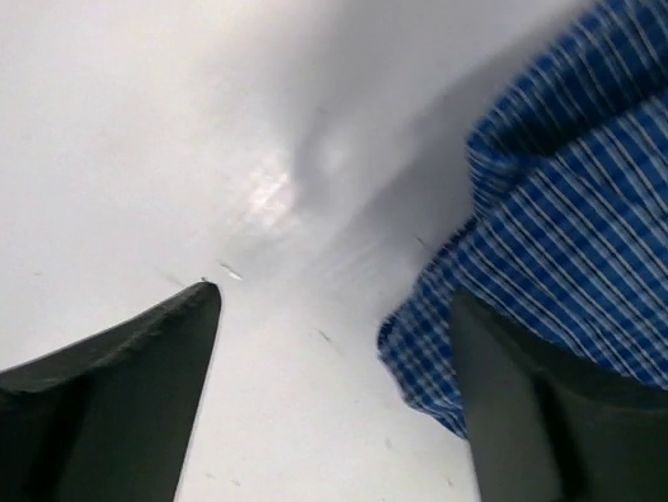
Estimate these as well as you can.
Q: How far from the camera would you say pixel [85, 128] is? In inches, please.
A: Approximately 7.8 inches.
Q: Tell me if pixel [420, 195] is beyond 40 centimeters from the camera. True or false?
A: false
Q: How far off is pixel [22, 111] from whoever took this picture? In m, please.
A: About 0.198 meters from the camera.
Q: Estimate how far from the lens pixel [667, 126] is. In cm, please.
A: Pixel [667, 126] sits about 14.2 centimeters away.
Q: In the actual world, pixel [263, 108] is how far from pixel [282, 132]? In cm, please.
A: Close to 1.1 centimeters.
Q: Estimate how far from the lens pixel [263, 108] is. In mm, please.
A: The camera is 186 millimeters from pixel [263, 108].
